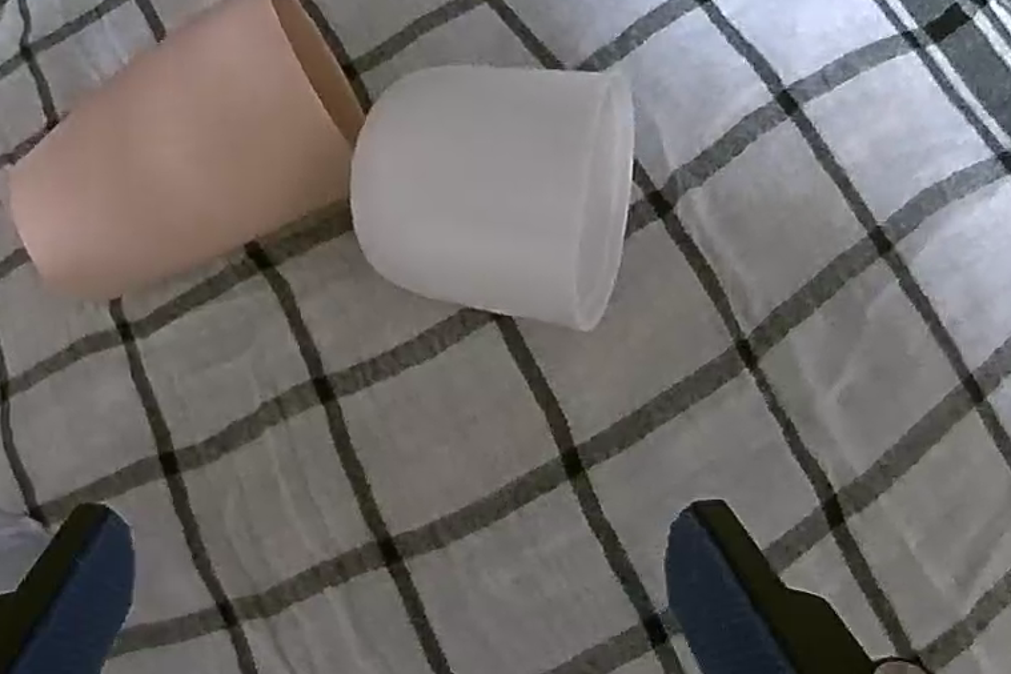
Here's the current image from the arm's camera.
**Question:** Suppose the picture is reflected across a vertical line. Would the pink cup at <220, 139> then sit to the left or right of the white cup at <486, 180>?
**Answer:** right

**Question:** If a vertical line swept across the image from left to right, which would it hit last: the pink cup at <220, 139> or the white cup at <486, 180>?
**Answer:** the white cup

